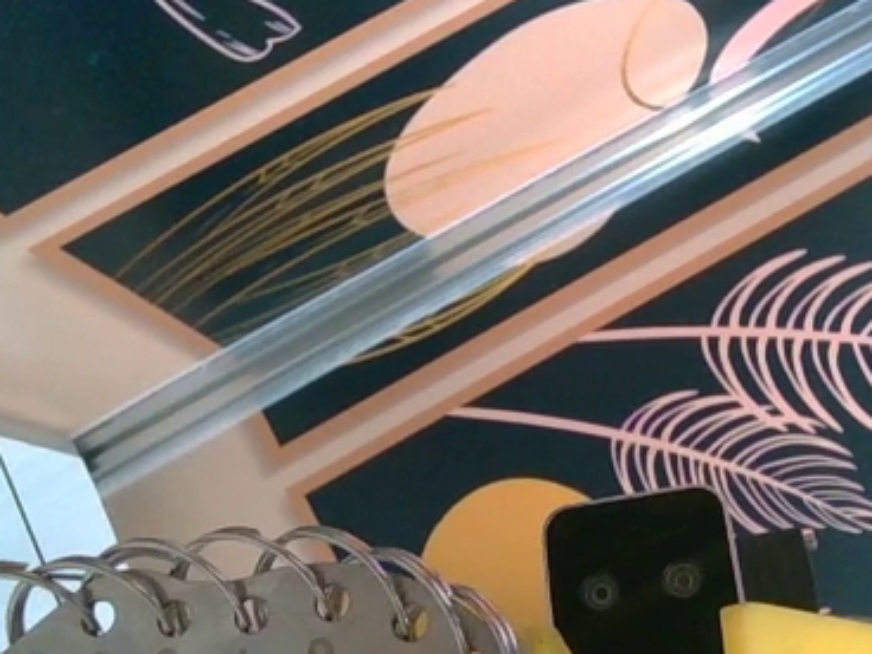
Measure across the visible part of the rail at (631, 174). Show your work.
Physical size ≈ 4.8 cm
Endpoints: (612, 140), (642, 194)
Size in pixels = √((642 − 612)² + (194 − 140)²) = 62 px
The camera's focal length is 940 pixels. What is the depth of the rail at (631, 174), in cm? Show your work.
Distance = focal length × physical size / size in pixels = 940 × 4.8 / 62 = 72.8 cm
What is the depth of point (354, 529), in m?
0.717
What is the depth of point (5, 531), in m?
0.523
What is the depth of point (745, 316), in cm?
72.5
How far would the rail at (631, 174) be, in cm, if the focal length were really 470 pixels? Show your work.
Distance = focal length × physical size / size in pixels = 470 × 4.8 / 62 = 36.4 cm
